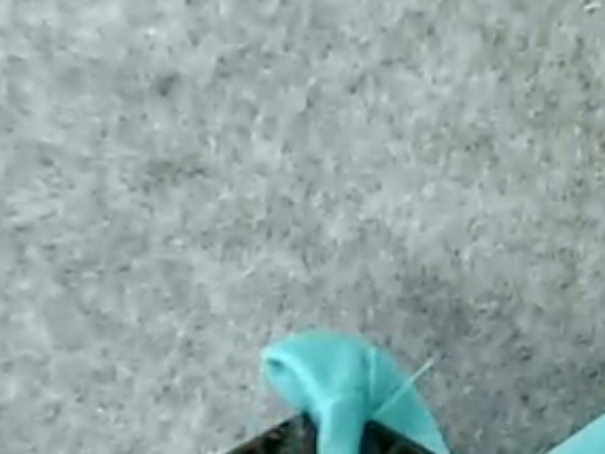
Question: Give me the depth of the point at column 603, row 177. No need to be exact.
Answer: 149 mm

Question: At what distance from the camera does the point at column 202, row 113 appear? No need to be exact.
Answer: 150 mm

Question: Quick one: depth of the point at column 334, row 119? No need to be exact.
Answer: 150 mm

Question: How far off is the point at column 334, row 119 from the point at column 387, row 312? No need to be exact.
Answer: 31 mm

